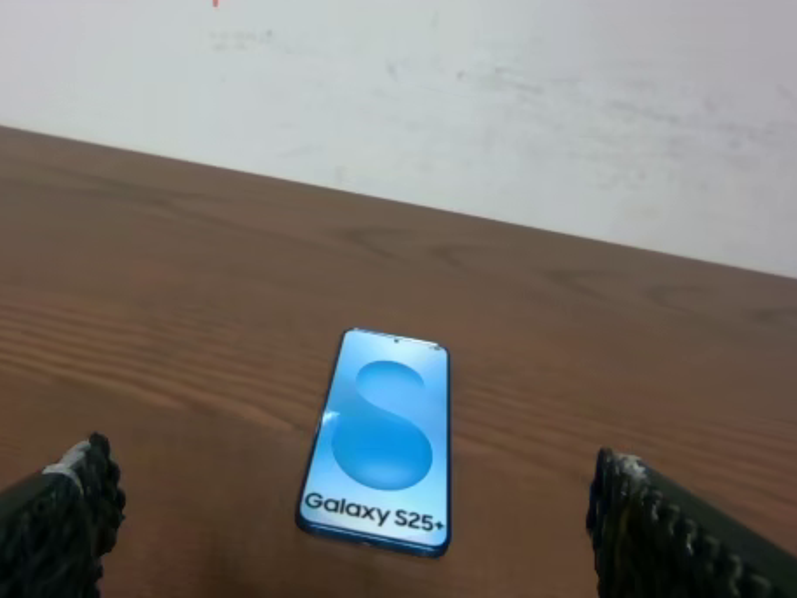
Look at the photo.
gap fingertips the phone @ <374, 501>	197 millimeters.
